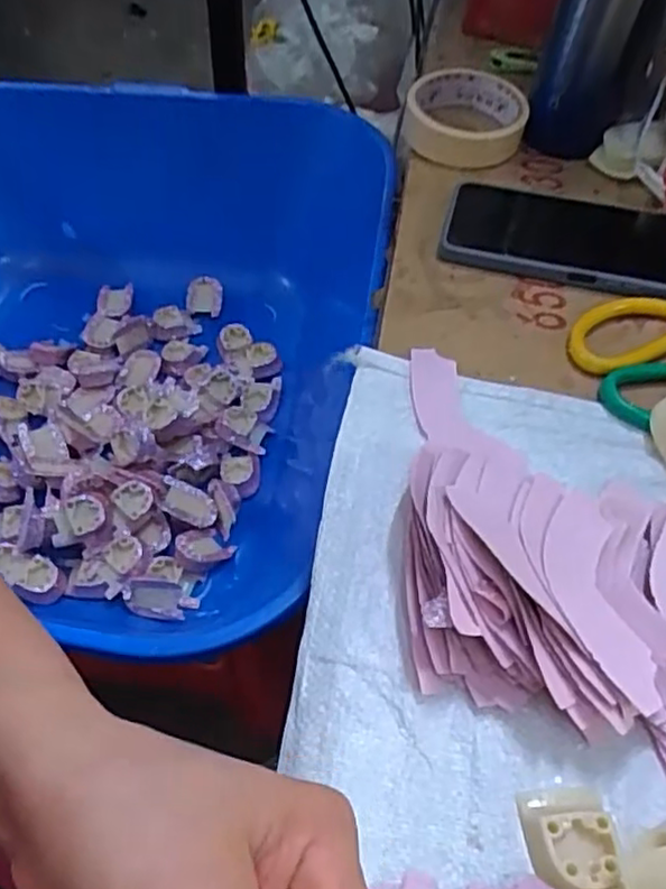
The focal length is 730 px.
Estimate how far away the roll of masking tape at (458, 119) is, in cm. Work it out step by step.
Edges: (402, 119), (528, 119)
Real span ≈ 9.9 cm
Span in pixels = 528 - 402 = 126 px
Distance from the camera = focal length * real span / span in pixels = 730 * 9.9 / 126 = 57.4 cm
